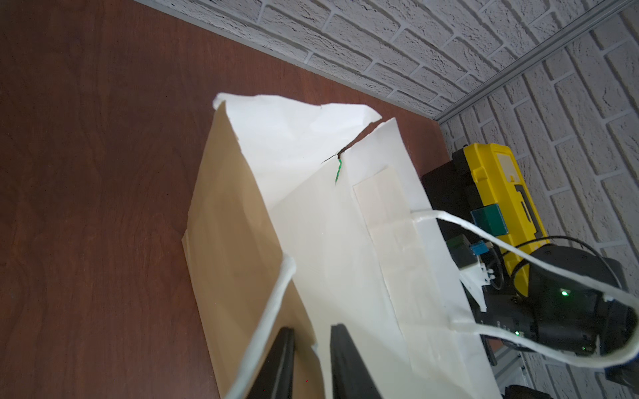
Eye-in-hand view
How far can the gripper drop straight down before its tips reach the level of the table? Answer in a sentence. I'd estimate 26.0 cm.
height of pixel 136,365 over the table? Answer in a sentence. Its height is 0.0 cm.
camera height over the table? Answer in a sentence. The camera is at 35.1 cm.
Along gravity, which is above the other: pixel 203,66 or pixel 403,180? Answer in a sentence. It's pixel 403,180.
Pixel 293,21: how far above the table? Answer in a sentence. It's 4.9 cm up.
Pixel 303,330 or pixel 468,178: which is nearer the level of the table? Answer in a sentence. Pixel 468,178 is lower.
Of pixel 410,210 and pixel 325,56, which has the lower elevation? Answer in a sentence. Pixel 325,56 is lower.
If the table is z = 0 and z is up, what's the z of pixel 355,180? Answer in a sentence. Its height is 19.4 cm.
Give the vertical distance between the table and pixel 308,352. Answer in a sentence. Its height is 26.4 cm.
